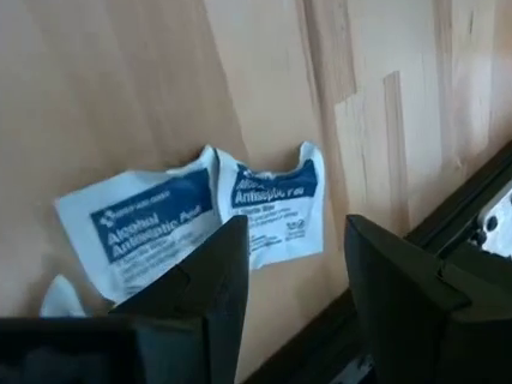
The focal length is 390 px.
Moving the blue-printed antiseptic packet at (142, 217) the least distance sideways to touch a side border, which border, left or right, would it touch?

Left.

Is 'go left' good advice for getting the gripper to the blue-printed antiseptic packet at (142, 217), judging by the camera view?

Yes.

